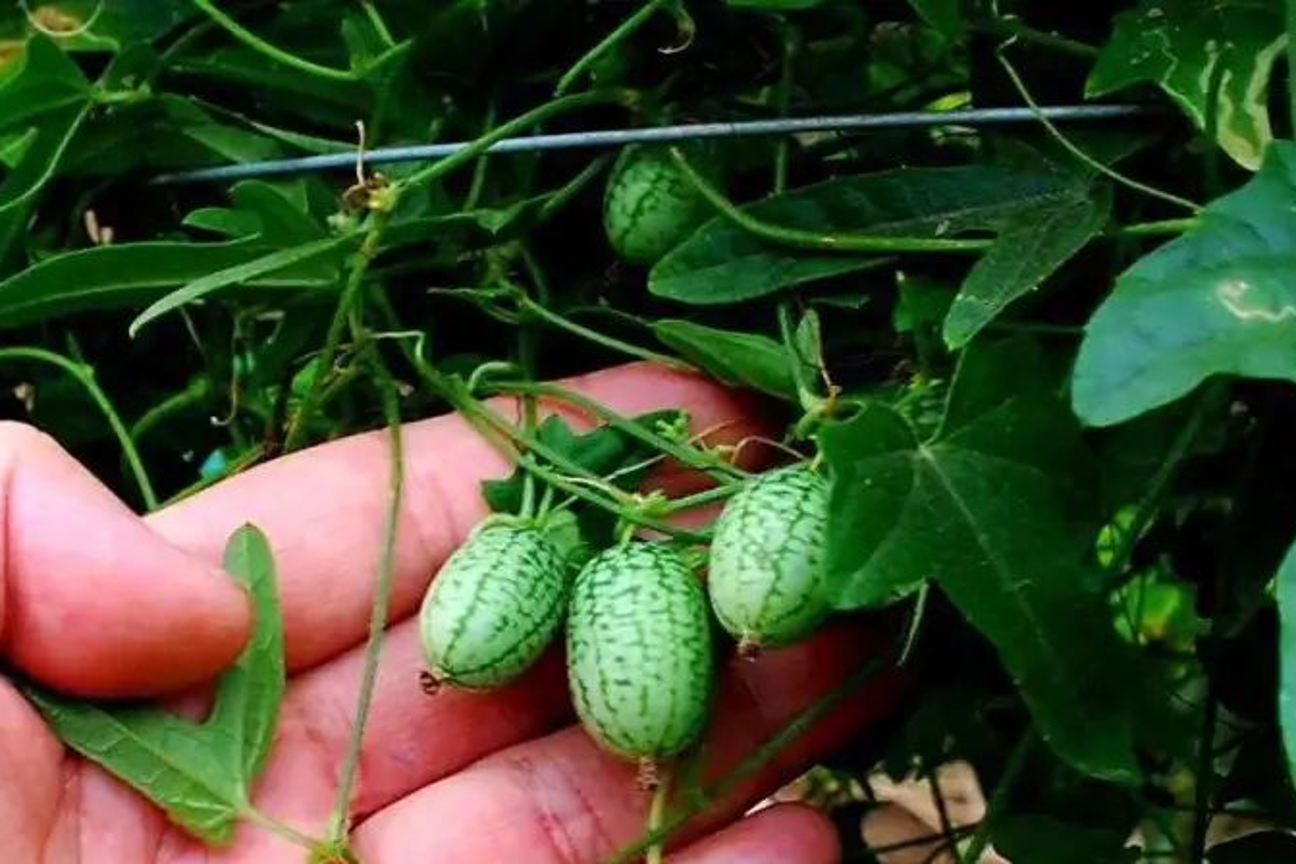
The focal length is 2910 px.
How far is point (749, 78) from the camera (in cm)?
37.0
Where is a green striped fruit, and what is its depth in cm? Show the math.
Location: (641, 650)
Opposite edges: (633, 542), (648, 760)
Span in pixels = √((648 - 633)² + (760 - 542)²) = 219 px
True span ≈ 2.6 cm
Depth = focal length · true span / span in pixels = 2910 · 2.6 / 219 = 34.5 cm
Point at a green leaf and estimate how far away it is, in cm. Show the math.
Location: (990, 540)
Opposite edges: (878, 402), (1133, 768)
Span in pixels = √((1133 - 878)² + (768 - 402)²) = 446 px
True span ≈ 4.9 cm
Depth = focal length · true span / span in pixels = 2910 · 4.9 / 446 = 32.0 cm
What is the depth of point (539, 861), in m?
0.385
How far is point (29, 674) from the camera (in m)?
0.369
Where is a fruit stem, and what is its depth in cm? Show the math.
Location: (378, 602)
Opposite edges: (342, 843), (375, 351)
Span in pixels = √((375 - 342)² + (843 - 351)²) = 493 px
True span ≈ 6.2 cm
Depth = focal length · true span / span in pixels = 2910 · 6.2 / 493 = 36.6 cm
